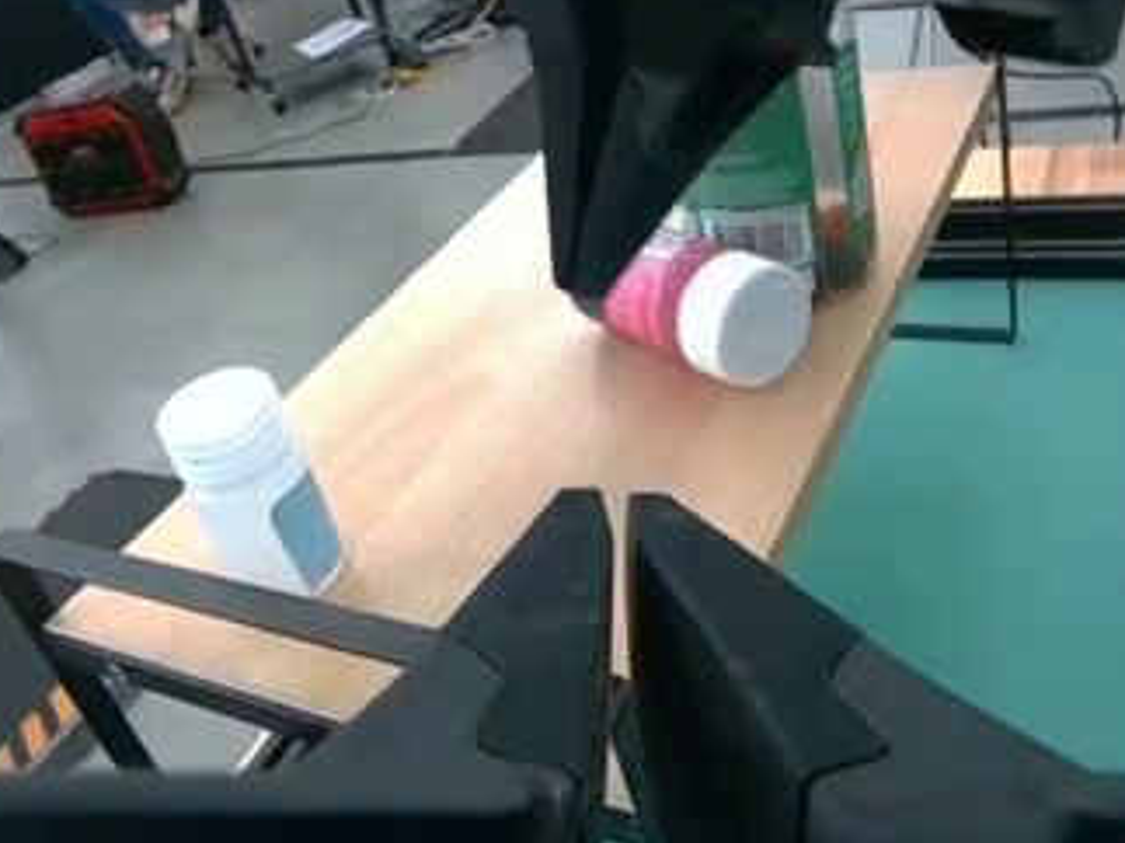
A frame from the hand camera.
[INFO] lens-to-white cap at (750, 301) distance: 31.9cm
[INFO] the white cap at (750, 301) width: 3.9cm
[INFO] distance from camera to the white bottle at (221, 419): 28.2cm
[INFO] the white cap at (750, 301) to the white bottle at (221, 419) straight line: 14.8cm
